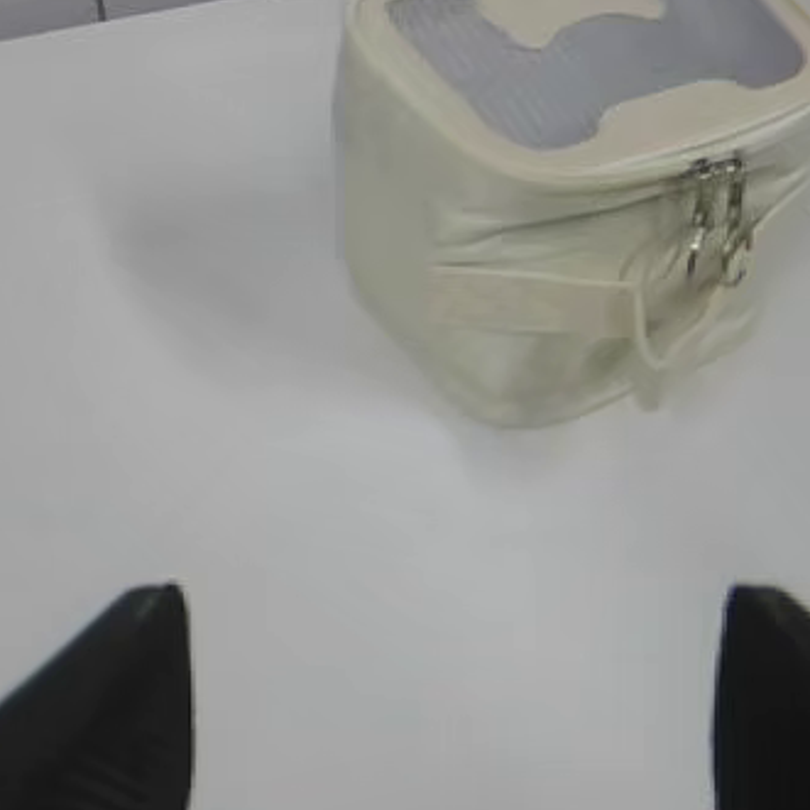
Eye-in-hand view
1. For this frame, decide whether the end effector is aligned with the bag at pixel <497, 255> to within 3 centimetres.
No.
2. Give me the side offset to the pulls at pixel <701, 226>, measured from the fingertips. Give it in centimetres. Positive means right.
+9.8
3. How far does the hand need to go straight ahead to be even with the pulls at pixel <701, 226> in centimetres?
32.9
4. Forward distance along the tool axis, fingertips to the bag at pixel <497, 255> in centimetres?
31.1
